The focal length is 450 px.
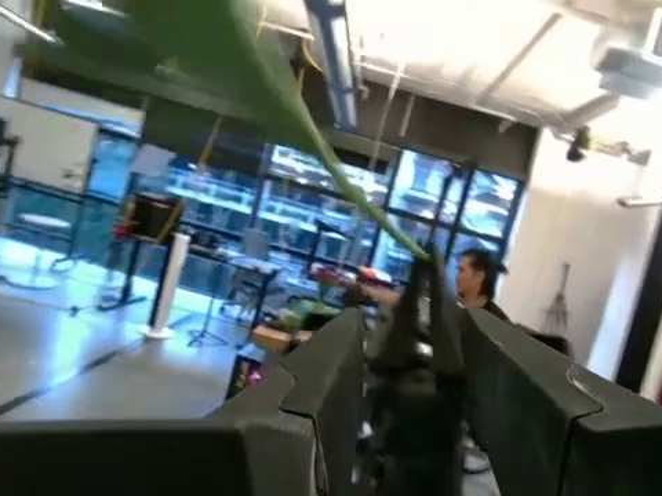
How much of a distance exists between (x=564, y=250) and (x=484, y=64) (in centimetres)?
213.8

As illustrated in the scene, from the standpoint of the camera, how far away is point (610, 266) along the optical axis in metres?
4.503

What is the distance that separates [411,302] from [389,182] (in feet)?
15.504

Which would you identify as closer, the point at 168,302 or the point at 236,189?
the point at 168,302

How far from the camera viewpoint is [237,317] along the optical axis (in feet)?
14.975

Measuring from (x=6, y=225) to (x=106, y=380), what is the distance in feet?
8.935

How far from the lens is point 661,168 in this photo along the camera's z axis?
391.0cm

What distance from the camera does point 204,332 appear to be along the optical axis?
13.305 feet

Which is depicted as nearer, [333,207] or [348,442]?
[348,442]

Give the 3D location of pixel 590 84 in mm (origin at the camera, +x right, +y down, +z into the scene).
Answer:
(2365, -1488, 3848)

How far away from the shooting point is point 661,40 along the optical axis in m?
2.513

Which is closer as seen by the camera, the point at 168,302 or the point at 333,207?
the point at 168,302

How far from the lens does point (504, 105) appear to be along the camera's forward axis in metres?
4.592

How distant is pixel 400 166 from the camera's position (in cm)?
488.3

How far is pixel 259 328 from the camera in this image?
208.5 cm

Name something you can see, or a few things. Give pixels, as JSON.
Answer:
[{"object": "long green leaf", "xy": [224, 62]}]

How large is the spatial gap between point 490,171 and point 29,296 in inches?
178.97

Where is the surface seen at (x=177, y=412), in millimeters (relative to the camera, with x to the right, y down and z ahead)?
(-893, 968, 2689)
